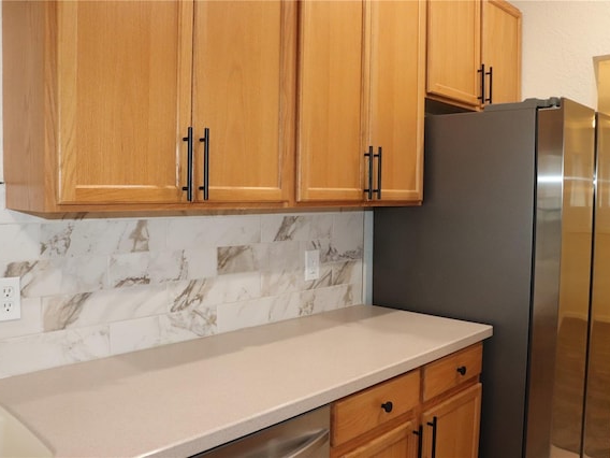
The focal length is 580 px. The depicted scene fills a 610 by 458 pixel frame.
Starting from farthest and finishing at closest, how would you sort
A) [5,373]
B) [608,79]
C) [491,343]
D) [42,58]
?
[608,79] → [491,343] → [5,373] → [42,58]

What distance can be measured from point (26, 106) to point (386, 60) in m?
1.23

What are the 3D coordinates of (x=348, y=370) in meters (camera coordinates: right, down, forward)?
(0.12, 0.39, 1.59)

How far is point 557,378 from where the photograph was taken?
2.10 m

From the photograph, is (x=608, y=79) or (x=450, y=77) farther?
(x=608, y=79)

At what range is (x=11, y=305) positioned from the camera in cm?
148

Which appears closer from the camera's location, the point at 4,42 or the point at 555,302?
the point at 4,42

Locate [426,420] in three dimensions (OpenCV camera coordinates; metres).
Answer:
(0.39, 0.62, 1.85)

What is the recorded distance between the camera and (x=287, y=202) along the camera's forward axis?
178 cm

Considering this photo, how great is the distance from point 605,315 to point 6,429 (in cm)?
225

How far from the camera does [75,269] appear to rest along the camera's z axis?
1.61 metres

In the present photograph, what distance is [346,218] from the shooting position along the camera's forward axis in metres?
2.46

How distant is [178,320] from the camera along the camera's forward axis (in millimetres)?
1859

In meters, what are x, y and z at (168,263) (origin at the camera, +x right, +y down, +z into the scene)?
(-0.43, 0.11, 1.82)

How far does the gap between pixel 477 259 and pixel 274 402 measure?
115cm

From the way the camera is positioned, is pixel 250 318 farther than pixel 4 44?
Yes

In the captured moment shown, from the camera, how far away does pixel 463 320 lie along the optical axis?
7.30 ft

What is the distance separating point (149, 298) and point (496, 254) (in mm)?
1246

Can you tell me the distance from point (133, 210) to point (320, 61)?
797 millimetres

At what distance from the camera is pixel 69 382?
57.7 inches

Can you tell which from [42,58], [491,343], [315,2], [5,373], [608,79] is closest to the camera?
[42,58]

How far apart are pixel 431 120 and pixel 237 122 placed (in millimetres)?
995

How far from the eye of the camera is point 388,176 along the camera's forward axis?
83.5 inches
